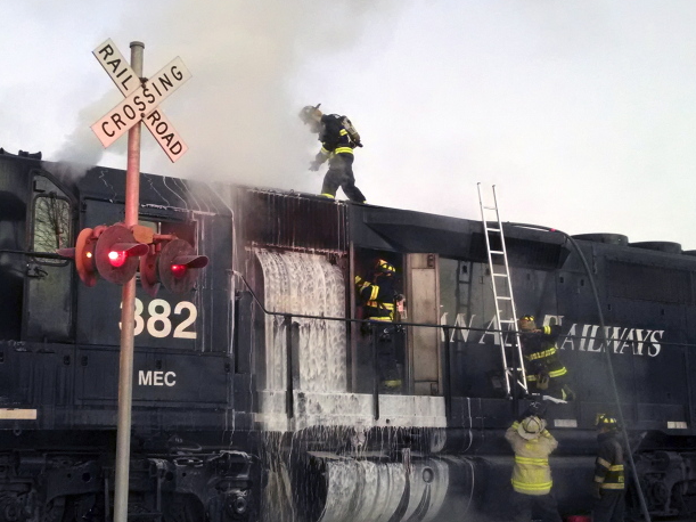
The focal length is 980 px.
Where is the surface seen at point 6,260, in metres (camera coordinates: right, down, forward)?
(-2.87, 0.00, 8.12)

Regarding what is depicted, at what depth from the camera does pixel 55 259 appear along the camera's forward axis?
26.8 feet

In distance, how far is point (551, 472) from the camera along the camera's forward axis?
11063mm

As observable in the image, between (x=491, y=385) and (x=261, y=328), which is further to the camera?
(x=491, y=385)

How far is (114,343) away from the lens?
8.30m

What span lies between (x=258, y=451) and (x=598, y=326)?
218 inches

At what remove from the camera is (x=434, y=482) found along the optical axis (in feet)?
33.2

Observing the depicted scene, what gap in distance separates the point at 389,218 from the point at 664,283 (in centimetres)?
498

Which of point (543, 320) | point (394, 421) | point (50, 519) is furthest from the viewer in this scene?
point (543, 320)

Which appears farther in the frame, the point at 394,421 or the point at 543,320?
the point at 543,320

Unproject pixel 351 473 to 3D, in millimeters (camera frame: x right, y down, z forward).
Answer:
(28, 2003, 9341)

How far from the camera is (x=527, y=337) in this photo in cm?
1159

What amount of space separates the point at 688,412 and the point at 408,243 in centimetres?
480

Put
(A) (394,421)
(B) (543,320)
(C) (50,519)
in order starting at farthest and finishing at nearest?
1. (B) (543,320)
2. (A) (394,421)
3. (C) (50,519)

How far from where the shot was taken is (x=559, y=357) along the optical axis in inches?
478

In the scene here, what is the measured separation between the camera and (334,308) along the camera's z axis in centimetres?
1033

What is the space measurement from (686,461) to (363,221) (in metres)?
5.62

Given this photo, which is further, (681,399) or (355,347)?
(681,399)

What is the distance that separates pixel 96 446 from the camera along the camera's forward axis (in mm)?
8276

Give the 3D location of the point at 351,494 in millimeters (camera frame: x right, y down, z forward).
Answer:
(28, 2196, 9347)

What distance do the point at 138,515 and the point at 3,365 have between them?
1702 mm

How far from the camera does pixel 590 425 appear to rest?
12.0 m

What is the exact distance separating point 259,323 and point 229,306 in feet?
1.98
